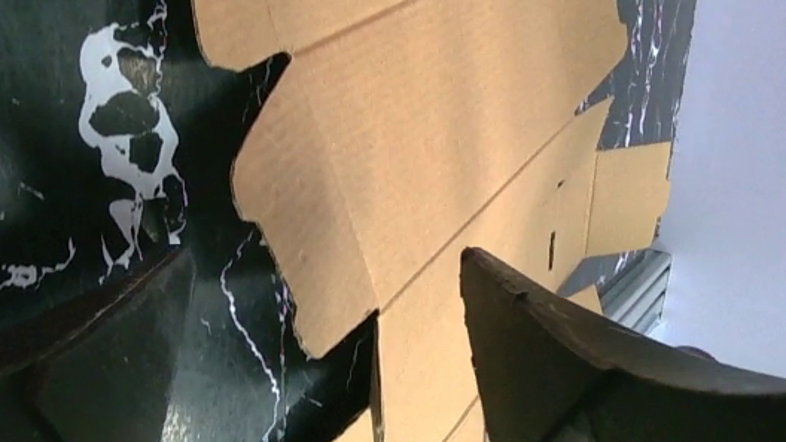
Q1. Robot self-check: advance 20 centimeters in gripper direction; still short of the cardboard at (448, 36)?
A1. no

Q2. need to line the fingers up with the cardboard at (448, 36), which way, left or right?
A2. right

